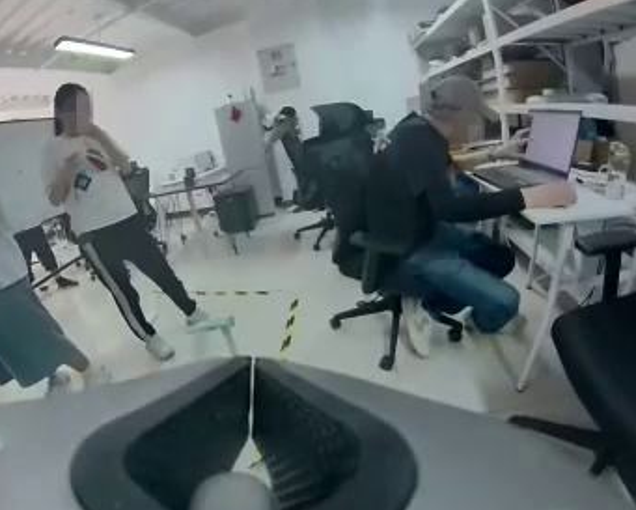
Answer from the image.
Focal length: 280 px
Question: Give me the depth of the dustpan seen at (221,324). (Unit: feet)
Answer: 2.2 feet

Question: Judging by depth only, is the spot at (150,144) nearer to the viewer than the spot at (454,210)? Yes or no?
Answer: no

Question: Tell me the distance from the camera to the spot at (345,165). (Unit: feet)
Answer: 4.2 feet

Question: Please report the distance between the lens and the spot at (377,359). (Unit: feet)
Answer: 4.5 feet

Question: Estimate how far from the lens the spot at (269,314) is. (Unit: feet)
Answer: 5.9 feet

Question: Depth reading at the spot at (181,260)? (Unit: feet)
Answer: 8.9 feet

